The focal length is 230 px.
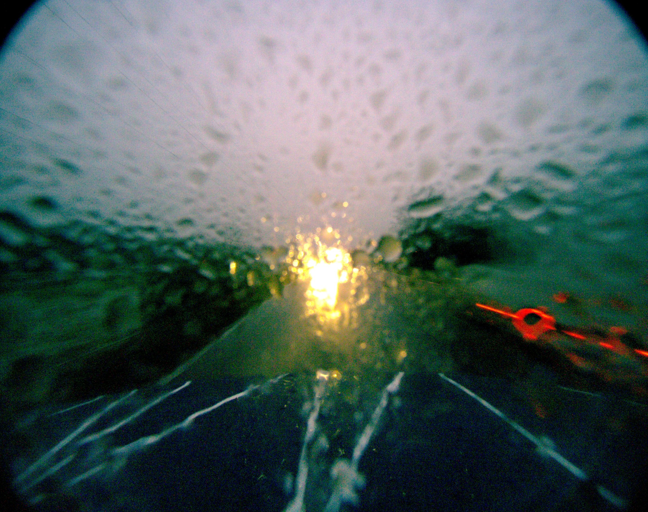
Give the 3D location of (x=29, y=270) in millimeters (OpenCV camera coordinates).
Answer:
(-97037, 3894, 74753)

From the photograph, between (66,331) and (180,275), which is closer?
(180,275)

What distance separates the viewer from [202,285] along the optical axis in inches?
461

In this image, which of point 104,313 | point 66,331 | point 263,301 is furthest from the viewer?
point 104,313

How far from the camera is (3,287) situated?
3939cm

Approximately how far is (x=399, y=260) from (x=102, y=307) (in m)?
38.6

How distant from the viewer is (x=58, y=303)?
25886 mm

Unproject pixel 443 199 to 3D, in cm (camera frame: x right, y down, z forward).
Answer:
(1709, -856, 3280)

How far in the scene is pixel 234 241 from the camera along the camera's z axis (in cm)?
750

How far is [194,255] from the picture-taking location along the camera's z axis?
429 inches

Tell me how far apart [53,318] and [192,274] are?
20359mm

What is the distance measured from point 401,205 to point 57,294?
52109 millimetres

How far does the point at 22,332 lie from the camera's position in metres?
16.0

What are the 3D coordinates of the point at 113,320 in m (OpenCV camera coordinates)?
(-17.70, 5.13, 19.02)

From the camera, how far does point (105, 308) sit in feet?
77.0

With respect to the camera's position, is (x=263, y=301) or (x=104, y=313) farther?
(x=104, y=313)

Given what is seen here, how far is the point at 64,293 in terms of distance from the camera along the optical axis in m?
33.0

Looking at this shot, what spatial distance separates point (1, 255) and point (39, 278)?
3873 cm

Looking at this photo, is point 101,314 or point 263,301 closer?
point 263,301

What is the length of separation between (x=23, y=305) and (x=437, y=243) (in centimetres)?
4434

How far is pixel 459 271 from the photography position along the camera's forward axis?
17622 mm

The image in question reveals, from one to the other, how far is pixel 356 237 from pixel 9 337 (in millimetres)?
25052

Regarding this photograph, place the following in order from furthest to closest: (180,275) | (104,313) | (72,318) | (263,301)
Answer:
(104,313) → (72,318) → (180,275) → (263,301)
